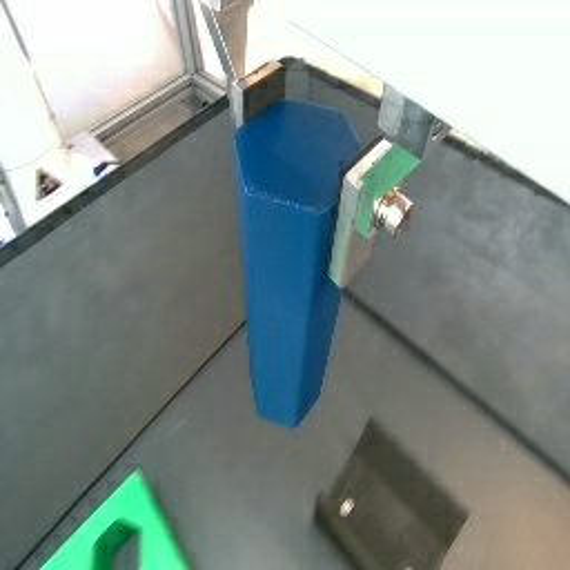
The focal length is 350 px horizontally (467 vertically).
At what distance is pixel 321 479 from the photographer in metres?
0.409

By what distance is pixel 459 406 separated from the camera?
1.464 ft

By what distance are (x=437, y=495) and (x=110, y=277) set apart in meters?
0.416

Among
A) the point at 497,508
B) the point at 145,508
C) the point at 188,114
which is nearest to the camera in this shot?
the point at 145,508

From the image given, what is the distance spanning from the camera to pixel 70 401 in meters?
0.399

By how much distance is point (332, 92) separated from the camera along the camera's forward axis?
56.7cm

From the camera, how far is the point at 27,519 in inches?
14.82

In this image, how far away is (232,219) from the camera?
50.7cm

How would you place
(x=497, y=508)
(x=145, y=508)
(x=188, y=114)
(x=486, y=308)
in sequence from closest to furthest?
(x=145, y=508) → (x=497, y=508) → (x=486, y=308) → (x=188, y=114)

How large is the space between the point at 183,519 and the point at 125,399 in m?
0.130

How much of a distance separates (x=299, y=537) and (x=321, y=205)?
0.344 metres

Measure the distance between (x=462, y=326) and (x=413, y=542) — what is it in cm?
20.9

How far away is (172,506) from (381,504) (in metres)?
0.239

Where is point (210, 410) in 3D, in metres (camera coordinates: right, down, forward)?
(-0.089, 0.121, 0.456)

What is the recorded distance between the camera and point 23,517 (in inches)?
14.75

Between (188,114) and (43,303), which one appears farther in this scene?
(188,114)

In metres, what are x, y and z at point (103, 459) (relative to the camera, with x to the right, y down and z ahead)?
(-0.210, 0.156, 0.416)

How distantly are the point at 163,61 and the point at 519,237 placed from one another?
3.030 feet

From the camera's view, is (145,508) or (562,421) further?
(562,421)

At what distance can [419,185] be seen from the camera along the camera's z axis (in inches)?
19.08

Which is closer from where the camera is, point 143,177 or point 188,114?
point 143,177

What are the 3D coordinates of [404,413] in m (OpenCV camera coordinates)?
(0.161, 0.121, 0.445)

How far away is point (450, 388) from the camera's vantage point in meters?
0.459
